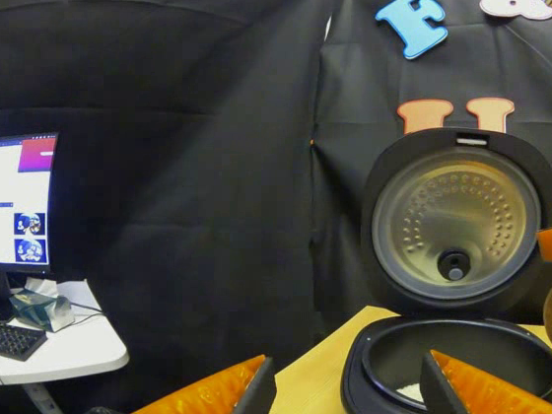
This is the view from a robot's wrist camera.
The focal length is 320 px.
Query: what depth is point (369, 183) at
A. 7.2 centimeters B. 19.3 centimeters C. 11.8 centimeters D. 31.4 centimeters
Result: D.
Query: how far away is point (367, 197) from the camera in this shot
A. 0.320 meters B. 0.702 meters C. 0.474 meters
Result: A.
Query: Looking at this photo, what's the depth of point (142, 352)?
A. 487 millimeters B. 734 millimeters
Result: B.
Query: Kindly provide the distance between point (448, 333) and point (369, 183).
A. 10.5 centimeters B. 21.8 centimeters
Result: B.
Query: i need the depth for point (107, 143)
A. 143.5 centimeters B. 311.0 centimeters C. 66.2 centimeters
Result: C.
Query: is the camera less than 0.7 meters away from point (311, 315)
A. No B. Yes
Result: A.
